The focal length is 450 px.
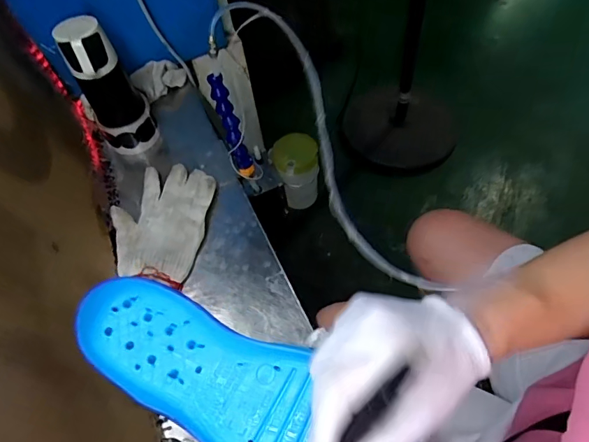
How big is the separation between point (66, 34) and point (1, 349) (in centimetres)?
39.9

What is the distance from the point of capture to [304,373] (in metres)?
0.328

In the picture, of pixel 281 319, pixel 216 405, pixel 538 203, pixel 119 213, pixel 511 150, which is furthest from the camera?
pixel 511 150

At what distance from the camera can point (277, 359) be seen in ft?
1.082

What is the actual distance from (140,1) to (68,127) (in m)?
0.220

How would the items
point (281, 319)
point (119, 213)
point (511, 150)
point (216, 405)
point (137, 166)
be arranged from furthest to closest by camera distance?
point (511, 150) > point (137, 166) > point (119, 213) > point (281, 319) > point (216, 405)

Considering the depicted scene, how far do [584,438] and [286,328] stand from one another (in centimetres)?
33.2

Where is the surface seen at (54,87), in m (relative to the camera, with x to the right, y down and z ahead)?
(-0.370, -0.206, 0.689)

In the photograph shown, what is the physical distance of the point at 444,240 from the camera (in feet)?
2.016

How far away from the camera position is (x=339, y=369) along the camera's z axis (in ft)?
0.805

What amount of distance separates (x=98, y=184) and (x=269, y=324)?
13.06 inches

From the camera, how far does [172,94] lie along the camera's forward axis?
775 millimetres

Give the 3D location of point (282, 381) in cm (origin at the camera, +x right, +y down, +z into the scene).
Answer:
(-0.9, 11.8, 32.8)

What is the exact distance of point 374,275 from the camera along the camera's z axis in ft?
4.351

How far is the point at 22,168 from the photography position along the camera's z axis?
1.554 feet

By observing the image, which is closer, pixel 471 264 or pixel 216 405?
pixel 216 405

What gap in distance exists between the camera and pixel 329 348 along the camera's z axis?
0.871ft

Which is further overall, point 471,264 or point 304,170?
point 304,170

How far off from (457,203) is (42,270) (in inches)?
51.18

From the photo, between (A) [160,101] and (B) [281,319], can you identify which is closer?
(B) [281,319]

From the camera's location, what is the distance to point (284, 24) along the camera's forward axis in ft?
1.824

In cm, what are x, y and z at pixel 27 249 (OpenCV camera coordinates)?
(-23.8, 2.5, 39.7)

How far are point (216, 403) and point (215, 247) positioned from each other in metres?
0.306
